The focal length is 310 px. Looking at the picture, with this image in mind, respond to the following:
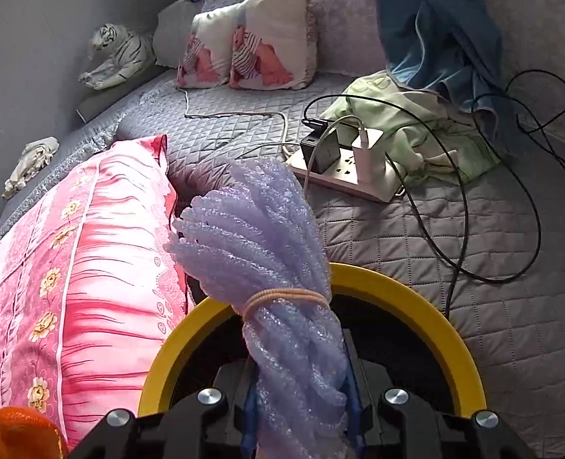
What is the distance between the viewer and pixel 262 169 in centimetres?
13.1

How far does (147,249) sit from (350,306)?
0.314m

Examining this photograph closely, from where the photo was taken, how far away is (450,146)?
0.436 m

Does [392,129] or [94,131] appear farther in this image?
[94,131]

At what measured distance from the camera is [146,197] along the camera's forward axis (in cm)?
52.4

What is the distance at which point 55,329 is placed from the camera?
0.270 metres

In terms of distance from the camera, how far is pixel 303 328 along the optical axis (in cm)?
9.1

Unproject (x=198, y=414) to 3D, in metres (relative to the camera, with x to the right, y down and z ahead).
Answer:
(-0.023, 0.047, 0.067)

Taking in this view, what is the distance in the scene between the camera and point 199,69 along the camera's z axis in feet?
3.797

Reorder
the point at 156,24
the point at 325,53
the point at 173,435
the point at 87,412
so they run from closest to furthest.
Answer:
1. the point at 173,435
2. the point at 87,412
3. the point at 325,53
4. the point at 156,24

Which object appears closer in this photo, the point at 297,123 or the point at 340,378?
the point at 340,378

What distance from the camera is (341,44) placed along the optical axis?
0.830 metres

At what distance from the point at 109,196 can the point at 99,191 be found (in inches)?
1.30

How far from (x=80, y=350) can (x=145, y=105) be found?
1.364m

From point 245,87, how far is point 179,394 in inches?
39.14

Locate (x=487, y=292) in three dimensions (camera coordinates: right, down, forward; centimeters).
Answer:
(23.5, 6.7, 28.9)

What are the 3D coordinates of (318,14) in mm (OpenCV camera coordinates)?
(99, -705, 809)

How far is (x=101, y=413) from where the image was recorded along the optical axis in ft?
0.682

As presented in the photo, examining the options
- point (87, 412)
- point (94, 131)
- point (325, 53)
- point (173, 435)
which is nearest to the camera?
point (173, 435)

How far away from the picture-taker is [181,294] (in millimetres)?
419

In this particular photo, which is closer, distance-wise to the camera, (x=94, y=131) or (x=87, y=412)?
(x=87, y=412)

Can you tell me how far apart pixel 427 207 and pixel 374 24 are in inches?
25.08
